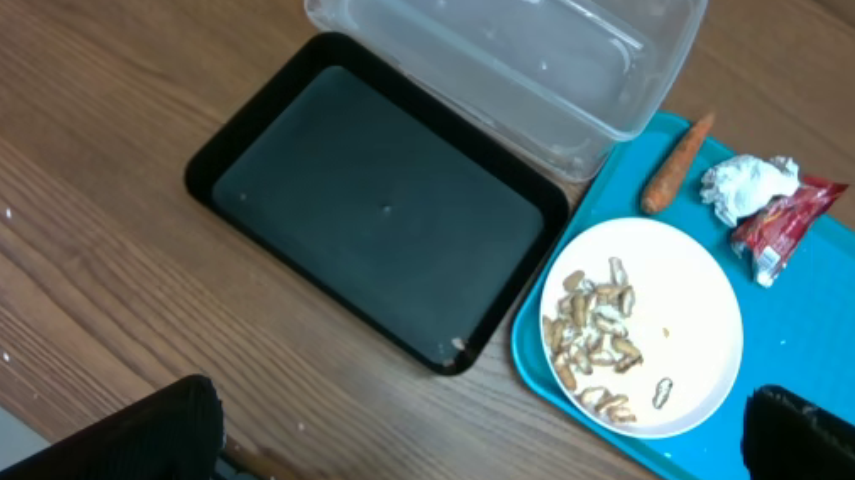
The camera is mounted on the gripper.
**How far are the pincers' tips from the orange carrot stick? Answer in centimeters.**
44.4

